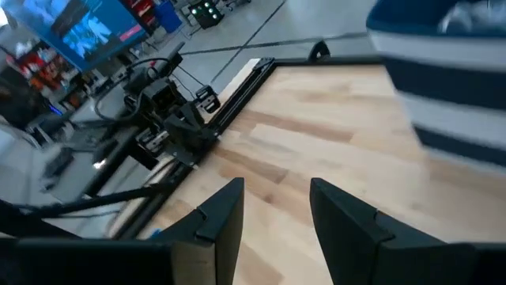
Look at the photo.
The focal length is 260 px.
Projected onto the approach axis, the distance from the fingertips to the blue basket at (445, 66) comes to 152 mm.
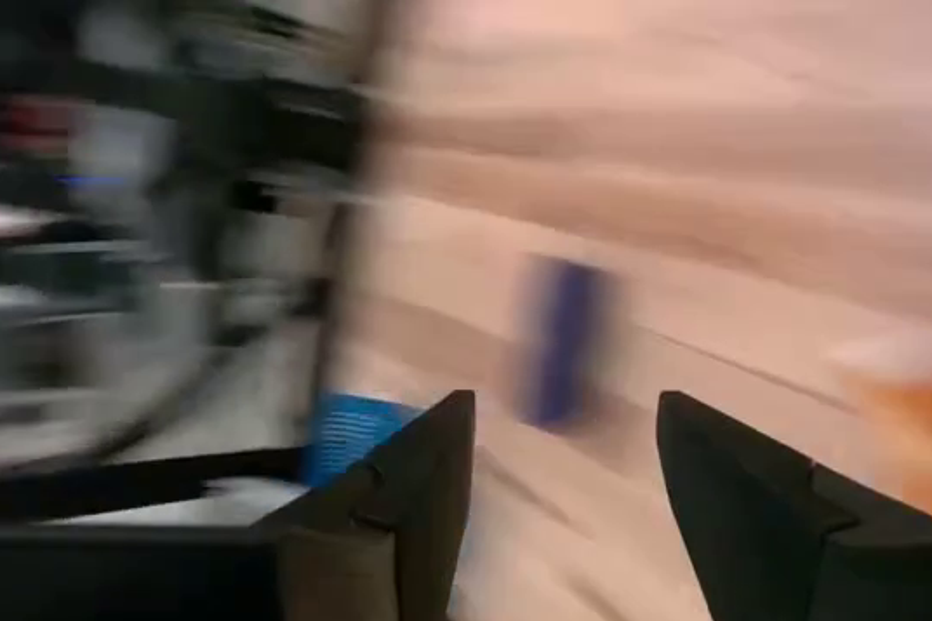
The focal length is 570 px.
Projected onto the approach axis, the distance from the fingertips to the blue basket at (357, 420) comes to 327 mm.
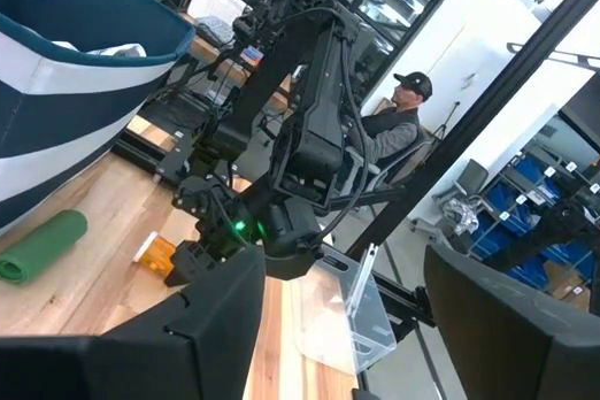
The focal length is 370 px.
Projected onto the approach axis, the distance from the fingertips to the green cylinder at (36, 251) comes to 245 mm.
